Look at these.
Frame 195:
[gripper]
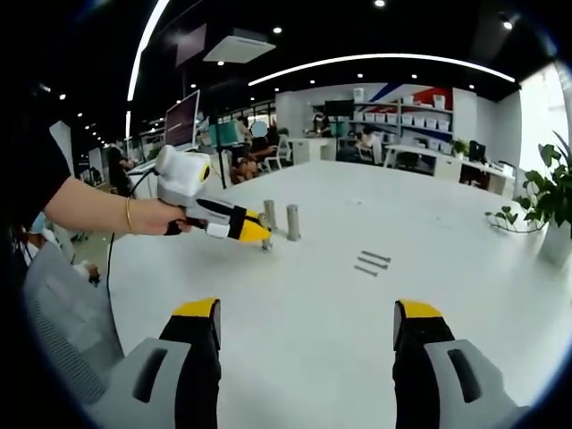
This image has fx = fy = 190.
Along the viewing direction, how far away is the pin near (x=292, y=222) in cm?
approx. 33.5 centimetres
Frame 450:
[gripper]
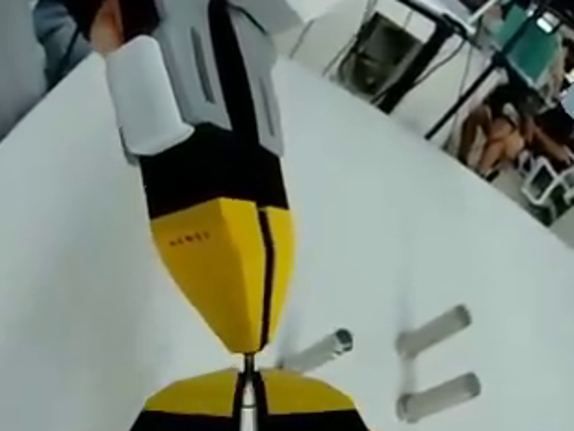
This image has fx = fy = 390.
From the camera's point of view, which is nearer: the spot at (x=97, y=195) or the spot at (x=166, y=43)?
the spot at (x=166, y=43)
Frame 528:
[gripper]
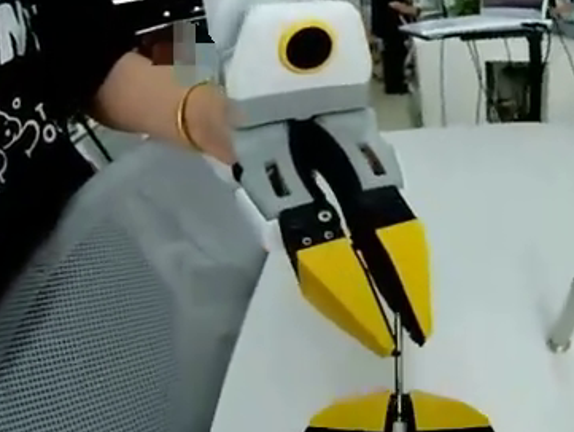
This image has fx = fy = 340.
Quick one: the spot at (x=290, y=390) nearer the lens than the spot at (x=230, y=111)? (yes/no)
no
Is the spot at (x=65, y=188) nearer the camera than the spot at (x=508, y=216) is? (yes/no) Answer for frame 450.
yes
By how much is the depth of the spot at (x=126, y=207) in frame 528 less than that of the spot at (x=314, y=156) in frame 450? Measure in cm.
13.8 centimetres
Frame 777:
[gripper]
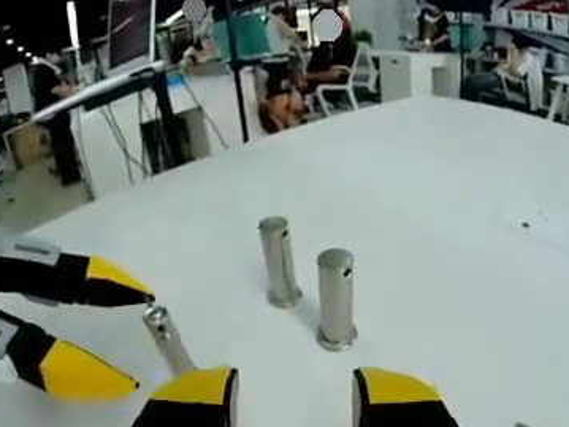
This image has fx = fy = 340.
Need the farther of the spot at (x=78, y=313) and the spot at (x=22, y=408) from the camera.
the spot at (x=78, y=313)
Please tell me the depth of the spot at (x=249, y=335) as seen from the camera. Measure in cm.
approx. 21.6 centimetres
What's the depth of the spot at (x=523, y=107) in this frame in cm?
approx. 319.7 centimetres
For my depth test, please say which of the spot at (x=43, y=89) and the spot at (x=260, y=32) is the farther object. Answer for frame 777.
the spot at (x=43, y=89)
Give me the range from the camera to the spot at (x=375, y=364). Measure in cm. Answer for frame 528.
approx. 20.5 centimetres
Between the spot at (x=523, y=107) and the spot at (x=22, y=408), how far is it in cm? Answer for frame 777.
approx. 458.2 centimetres
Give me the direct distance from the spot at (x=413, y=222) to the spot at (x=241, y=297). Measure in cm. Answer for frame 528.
approx. 23.3 centimetres
